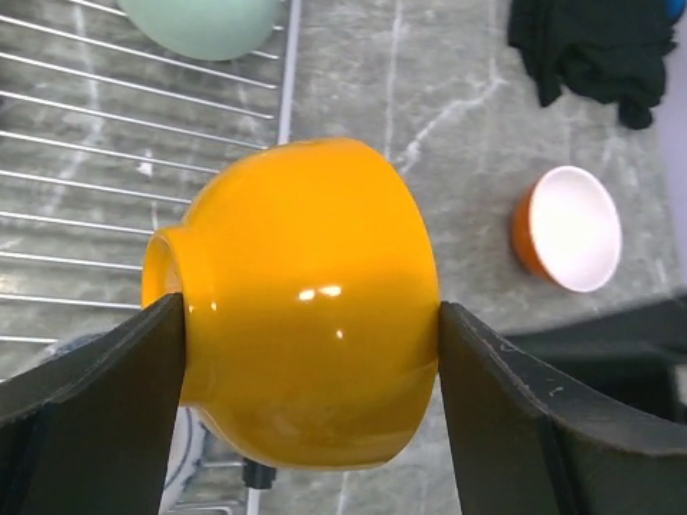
Q: If the picture stays fixed, which way must the frame move to put the rack at (15, 241) in the centre, right or left?
A: left
Q: In the picture, is moving to the rack at (15, 241) from the centre a move away from or towards the right edge?
A: away from
